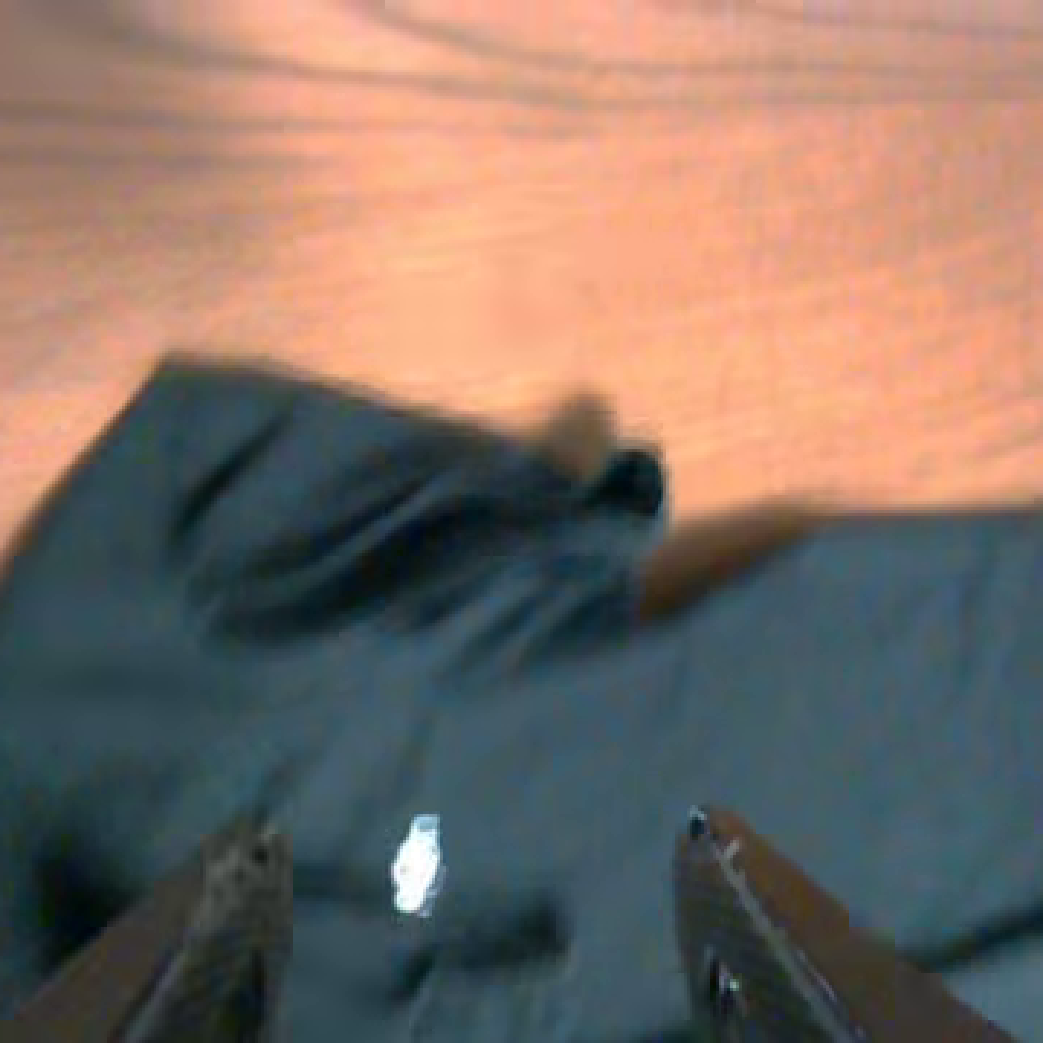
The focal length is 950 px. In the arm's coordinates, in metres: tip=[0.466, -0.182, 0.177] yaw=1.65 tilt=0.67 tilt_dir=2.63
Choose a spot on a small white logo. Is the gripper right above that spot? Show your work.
Small white logo: pixel (415, 870)
Going straight down, the gripper lands at: (217, 691)
Gap right in the picture ≈ 0.060 m
Gap up in the picture ≈ -0.055 m
Picture right, in the arm's axes = (cos(yaw), sin(yaw)) = (cos(1.65), sin(1.65)) = (-0.079, 0.997)
Picture up, in the arm's axes = (-sin(yaw), cos(yaw)) = (-0.997, -0.079)
Move = gap right · picture right + gap up · picture up = 0.060 · (-0.079, 0.997) + (-0.055) · (-0.997, -0.079) = (0.050, 0.064) m
Target = tip + move = (0.466, -0.182) + (0.050, 0.064) = (0.516, -0.118) m
Distance to move = √(0.050² + 0.064²) = 0.081 m
Lined up (within 0.02 m)? 0.081 ≥ 0.02, so no
